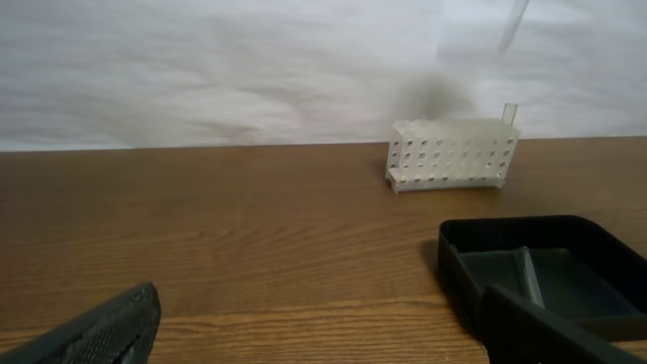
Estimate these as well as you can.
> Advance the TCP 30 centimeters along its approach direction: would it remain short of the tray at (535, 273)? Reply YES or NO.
NO
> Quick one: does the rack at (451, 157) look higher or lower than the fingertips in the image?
higher
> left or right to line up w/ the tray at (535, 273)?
right
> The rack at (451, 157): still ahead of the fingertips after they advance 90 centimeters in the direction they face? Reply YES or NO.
NO
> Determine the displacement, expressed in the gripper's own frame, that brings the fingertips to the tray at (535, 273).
22.2 centimeters to the right, 16.9 centimeters down, 21.3 centimeters forward
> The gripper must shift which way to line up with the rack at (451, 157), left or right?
right
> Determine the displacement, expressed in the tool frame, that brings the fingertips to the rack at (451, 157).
17.3 centimeters to the right, 10.6 centimeters down, 38.6 centimeters forward
